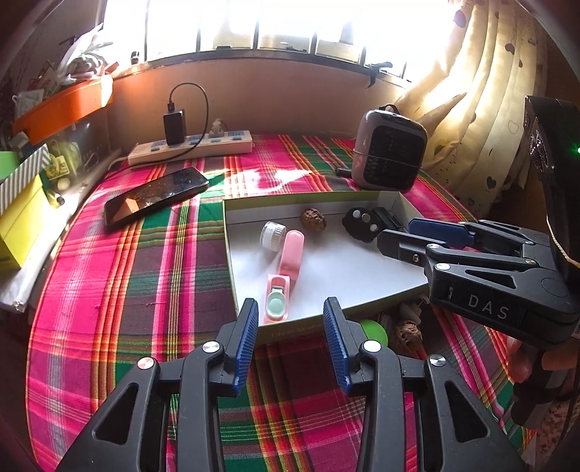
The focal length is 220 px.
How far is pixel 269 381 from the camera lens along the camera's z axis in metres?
0.142

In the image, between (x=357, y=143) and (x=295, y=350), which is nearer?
(x=295, y=350)

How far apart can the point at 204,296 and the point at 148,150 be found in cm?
34.8

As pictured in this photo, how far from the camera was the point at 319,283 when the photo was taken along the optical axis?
0.679 feet

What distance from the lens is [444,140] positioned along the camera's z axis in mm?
515

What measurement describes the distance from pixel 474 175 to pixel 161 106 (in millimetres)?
1059

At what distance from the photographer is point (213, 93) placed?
1.379 ft

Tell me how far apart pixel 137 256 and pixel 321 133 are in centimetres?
52.7

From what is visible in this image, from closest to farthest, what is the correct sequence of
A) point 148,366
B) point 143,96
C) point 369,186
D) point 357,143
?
1. point 148,366
2. point 357,143
3. point 369,186
4. point 143,96

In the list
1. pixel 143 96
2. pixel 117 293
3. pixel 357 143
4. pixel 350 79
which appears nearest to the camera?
pixel 117 293

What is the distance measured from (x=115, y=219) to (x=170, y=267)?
123 mm

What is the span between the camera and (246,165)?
1.185ft

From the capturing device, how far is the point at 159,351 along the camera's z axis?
0.470ft

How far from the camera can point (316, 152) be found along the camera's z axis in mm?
442

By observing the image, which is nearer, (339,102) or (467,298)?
(467,298)

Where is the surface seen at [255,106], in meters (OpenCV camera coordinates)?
(-0.084, -0.341, 0.467)

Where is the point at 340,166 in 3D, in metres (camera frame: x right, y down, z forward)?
(0.099, -0.154, 0.405)

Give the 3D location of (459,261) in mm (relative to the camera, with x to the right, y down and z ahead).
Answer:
(86, 7, 90)

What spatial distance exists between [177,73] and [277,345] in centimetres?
58.1

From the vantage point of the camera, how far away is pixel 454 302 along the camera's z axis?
0.076 m

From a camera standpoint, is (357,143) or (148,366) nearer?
(148,366)

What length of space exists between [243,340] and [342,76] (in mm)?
604

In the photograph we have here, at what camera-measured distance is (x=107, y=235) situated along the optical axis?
216 millimetres
